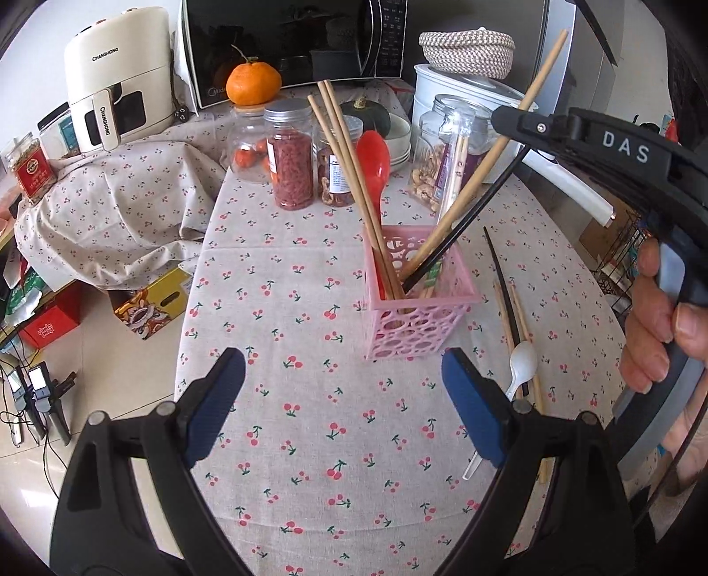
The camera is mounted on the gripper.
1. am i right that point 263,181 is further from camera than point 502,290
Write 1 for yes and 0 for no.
1
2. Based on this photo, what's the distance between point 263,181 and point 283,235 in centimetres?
about 12.8 centimeters
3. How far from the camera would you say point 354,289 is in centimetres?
about 28.9 centimeters
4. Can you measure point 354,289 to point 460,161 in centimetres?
about 16.7 centimeters
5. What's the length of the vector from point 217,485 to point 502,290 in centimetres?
about 36.2 centimeters
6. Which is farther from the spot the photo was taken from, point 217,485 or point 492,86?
point 492,86
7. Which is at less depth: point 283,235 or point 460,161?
point 460,161
